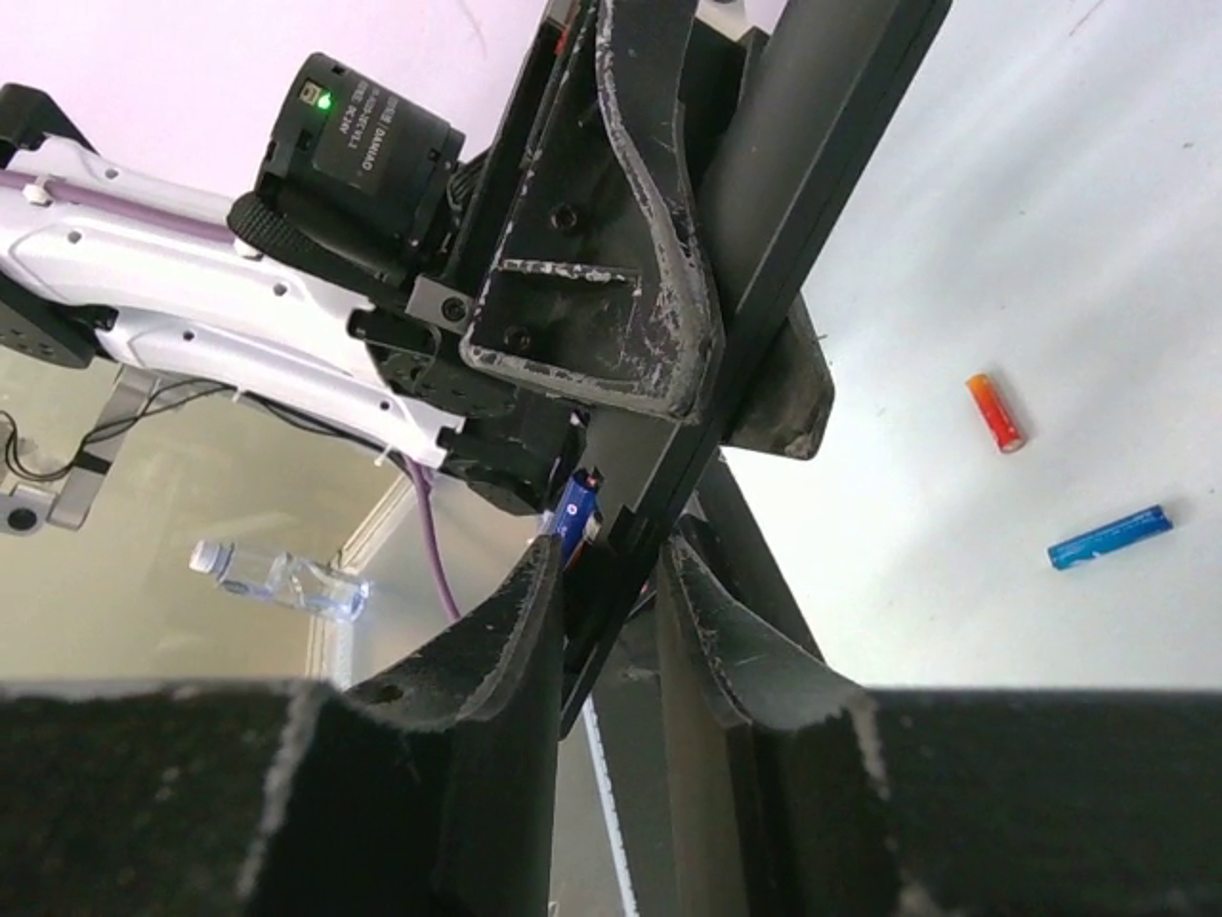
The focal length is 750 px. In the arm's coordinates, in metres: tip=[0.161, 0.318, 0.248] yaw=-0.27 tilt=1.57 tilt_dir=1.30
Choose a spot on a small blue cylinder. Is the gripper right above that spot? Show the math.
Small blue cylinder: at (1138, 526)
Spot straight below the gripper: (613, 548)
Error right in the image ≈ 0.057 m
Error up in the image ≈ 0.077 m
Image right, in the arm's axes = (cos(yaw), sin(yaw)) = (cos(-0.27), sin(-0.27)) = (0.964, -0.267)
Image up, in the arm's axes = (-sin(yaw), cos(yaw)) = (0.267, 0.964)
Move = error right × image right + error up × image up = 0.057 × (0.964, -0.267) + 0.077 × (0.267, 0.964) = (0.076, 0.059) m
New position = tip + move = (0.161, 0.318) + (0.076, 0.059) = (0.237, 0.377) m
Length of the move = √(0.076² + 0.059²) = 0.096 m
Lined up (within 0.02 m)? 0.096 ≥ 0.02, so no
